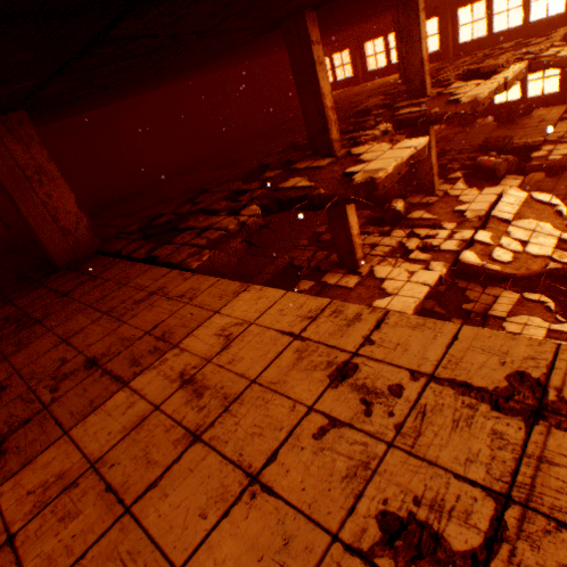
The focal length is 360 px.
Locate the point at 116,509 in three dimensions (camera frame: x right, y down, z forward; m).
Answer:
(-1.00, 1.35, 2.11)

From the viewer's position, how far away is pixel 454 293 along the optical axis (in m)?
13.4

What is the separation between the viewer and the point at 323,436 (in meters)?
2.14

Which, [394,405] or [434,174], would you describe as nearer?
[394,405]

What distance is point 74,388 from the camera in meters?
3.33

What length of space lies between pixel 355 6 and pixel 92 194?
924cm

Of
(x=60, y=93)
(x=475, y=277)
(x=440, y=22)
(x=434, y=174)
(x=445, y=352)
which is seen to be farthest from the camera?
(x=440, y=22)

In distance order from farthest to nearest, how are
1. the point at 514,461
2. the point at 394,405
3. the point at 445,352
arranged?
the point at 445,352
the point at 394,405
the point at 514,461

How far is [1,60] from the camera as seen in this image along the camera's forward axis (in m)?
3.14

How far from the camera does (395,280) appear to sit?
870cm

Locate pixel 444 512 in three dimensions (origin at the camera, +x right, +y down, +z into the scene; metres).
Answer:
(0.72, 1.04, 1.63)

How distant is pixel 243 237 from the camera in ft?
19.1

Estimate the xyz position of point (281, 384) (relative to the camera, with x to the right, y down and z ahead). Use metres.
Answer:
(-0.01, 0.73, 2.61)

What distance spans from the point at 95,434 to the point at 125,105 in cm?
1248

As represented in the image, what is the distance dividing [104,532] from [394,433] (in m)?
1.74

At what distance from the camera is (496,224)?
988 centimetres

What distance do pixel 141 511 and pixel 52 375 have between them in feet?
7.45

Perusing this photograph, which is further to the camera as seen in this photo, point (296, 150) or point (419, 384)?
point (296, 150)

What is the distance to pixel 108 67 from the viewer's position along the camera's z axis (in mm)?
5383

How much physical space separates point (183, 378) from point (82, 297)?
10.6 ft

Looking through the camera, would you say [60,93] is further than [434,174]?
No

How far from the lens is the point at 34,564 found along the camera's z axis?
1952 millimetres

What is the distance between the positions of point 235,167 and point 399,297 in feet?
20.0
